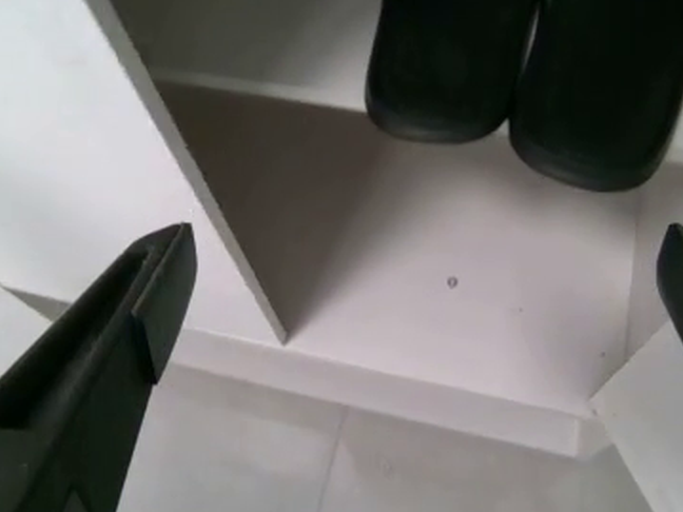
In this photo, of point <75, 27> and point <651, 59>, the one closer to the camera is point <75, 27>.
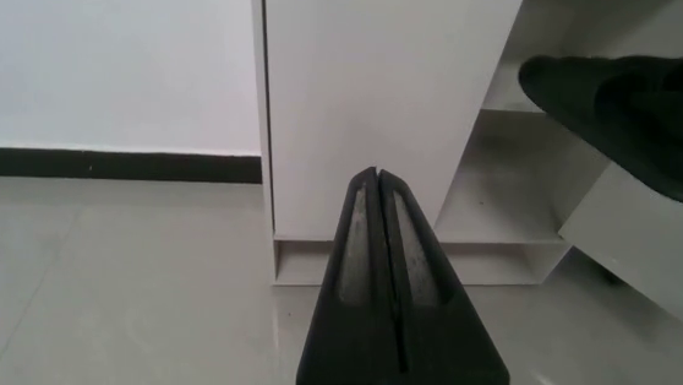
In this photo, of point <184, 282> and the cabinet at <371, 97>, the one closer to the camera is the cabinet at <371, 97>.
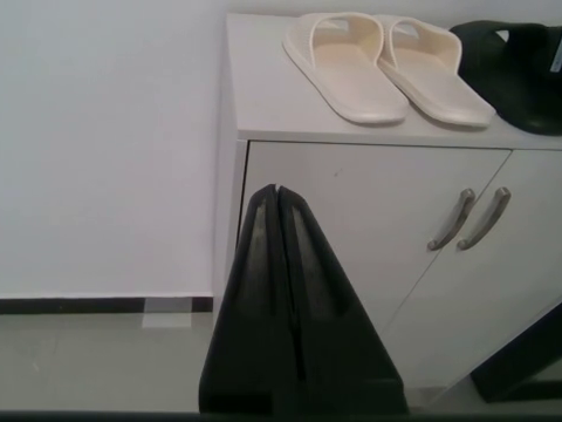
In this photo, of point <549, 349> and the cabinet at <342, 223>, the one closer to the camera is the cabinet at <342, 223>.
